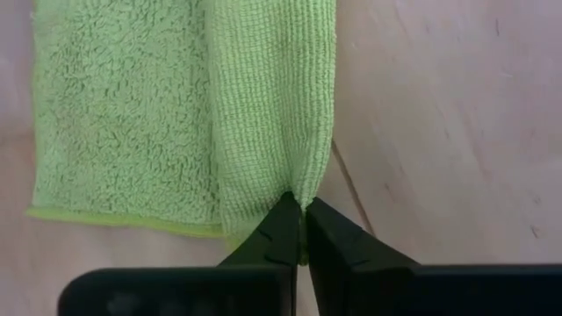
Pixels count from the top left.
(1) Between the surface at column 415, row 284 and the surface at column 415, row 177, which is at greater depth?
Solution: the surface at column 415, row 177
(2) Now find how far the surface at column 415, row 177 is from the surface at column 422, row 118. In m, please.
Solution: 0.021 m
(3) the surface at column 422, row 118 further than 0.22 m from cam
Yes or no?
Solution: no
(4) In the actual world, the surface at column 415, row 284 is how far from the surface at column 295, row 197, in m?
Solution: 0.065 m
